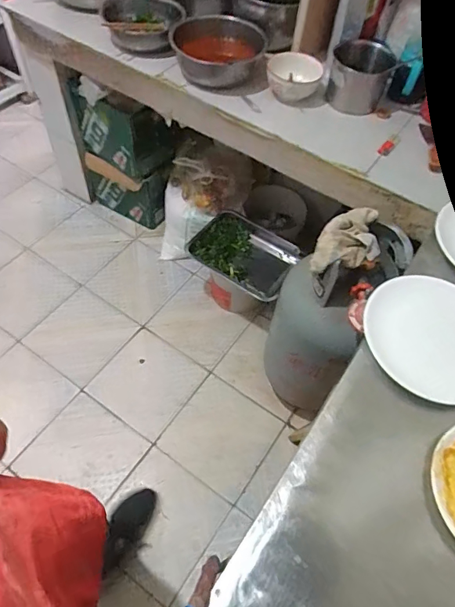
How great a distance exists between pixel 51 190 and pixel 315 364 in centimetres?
146.6

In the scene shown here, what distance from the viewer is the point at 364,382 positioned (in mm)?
720

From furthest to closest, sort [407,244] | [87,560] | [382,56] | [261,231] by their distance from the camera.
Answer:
[261,231] > [382,56] > [407,244] > [87,560]

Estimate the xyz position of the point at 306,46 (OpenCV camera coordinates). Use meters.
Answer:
(0.216, -0.702, 1.198)

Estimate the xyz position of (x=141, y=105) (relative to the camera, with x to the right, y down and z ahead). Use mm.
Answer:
(-246, -566, 1255)

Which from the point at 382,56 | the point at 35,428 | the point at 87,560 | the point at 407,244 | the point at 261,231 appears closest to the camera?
the point at 87,560

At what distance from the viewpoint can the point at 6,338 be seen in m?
1.554

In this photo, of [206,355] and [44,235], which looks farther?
[44,235]

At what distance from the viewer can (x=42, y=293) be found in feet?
5.424

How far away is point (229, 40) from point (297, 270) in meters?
0.617

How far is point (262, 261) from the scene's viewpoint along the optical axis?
4.933 ft

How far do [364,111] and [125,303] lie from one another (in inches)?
40.36

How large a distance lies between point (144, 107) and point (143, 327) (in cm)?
72.5

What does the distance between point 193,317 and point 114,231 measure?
520mm

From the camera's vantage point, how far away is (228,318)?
1599 millimetres

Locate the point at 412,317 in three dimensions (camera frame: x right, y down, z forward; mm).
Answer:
(293, 22, 694)

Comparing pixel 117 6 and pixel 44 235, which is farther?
pixel 44 235

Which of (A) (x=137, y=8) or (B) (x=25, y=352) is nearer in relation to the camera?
(A) (x=137, y=8)

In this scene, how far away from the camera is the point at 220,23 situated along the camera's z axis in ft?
3.541

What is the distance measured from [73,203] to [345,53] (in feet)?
4.236

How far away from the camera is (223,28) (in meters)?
1.088

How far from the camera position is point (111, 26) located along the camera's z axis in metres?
1.125

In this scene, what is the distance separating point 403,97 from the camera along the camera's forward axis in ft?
3.598
